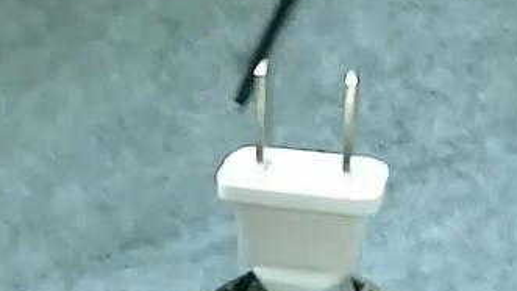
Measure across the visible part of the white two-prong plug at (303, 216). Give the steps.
Physical span ≈ 2.5 cm
Endpoints: (218, 185), (363, 239)
Span in the image = √((363 − 218)² + (239 − 185)²) = 155 px
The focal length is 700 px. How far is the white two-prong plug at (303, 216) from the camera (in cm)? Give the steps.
Distance from the camera = focal length × physical span / span in the image = 700 × 2.5 / 155 = 11.3 cm
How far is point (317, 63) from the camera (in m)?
0.229
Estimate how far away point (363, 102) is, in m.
0.217
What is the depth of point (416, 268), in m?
0.192
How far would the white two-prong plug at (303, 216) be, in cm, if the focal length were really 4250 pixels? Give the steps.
Distance from the camera = focal length × physical span / span in the image = 4250 × 2.5 / 155 = 68.5 cm
